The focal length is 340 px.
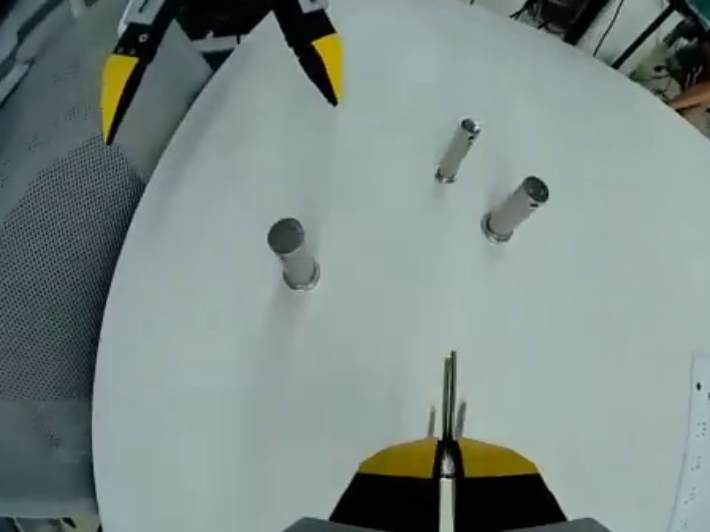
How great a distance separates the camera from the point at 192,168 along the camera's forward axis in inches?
9.78

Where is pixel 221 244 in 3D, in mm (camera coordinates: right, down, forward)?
(-98, -16, 228)

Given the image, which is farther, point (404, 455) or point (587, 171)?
point (587, 171)

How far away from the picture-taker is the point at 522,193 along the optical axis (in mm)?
183

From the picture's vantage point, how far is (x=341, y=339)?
211 millimetres

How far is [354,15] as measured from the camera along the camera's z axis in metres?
0.322

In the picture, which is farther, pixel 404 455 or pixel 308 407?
pixel 308 407

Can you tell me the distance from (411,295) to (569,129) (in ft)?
0.845

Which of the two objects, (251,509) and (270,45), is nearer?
(251,509)

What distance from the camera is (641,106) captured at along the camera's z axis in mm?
320

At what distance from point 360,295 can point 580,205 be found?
216 millimetres

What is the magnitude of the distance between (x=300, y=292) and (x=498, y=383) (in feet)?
0.486

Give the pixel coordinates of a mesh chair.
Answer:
(38, 317)

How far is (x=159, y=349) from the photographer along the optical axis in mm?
204

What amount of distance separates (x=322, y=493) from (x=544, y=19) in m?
2.594

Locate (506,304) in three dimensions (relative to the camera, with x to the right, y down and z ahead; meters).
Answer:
(0.108, 0.027, 0.221)

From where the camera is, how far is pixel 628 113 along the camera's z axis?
309mm

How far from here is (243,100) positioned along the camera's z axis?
272 mm
